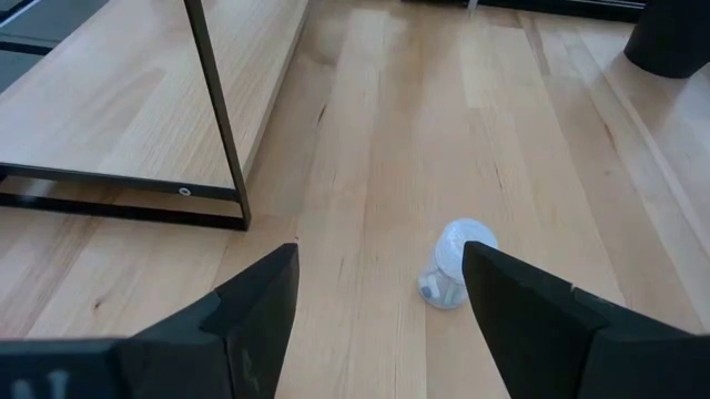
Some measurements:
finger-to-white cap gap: 10 cm.
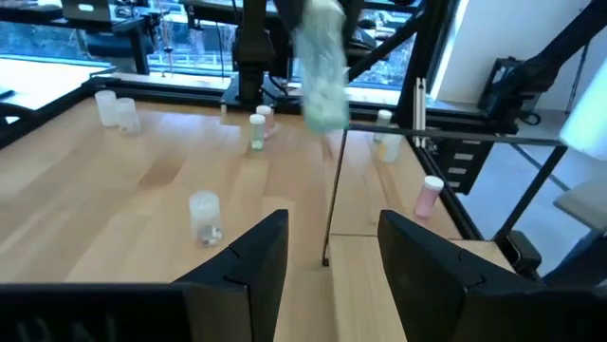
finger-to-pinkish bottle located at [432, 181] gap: 36 cm.
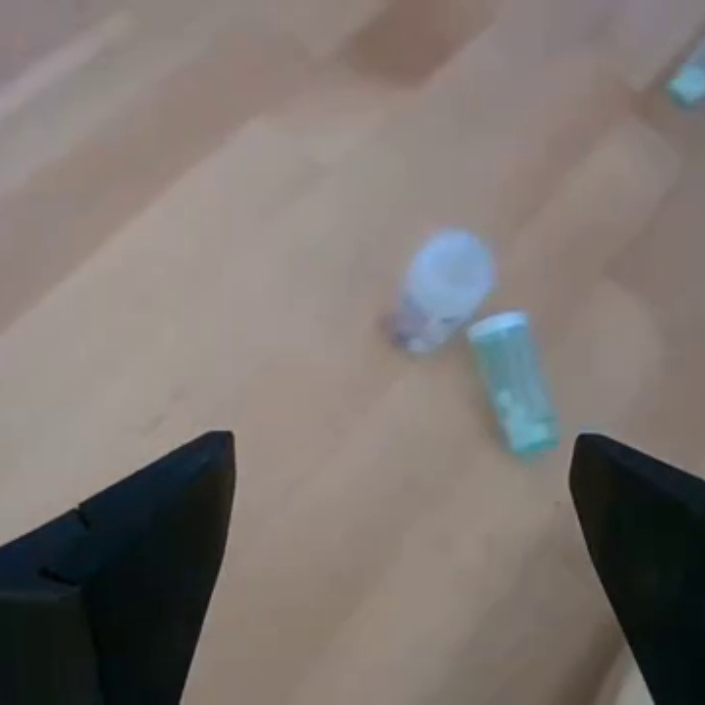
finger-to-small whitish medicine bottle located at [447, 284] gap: 14 cm.
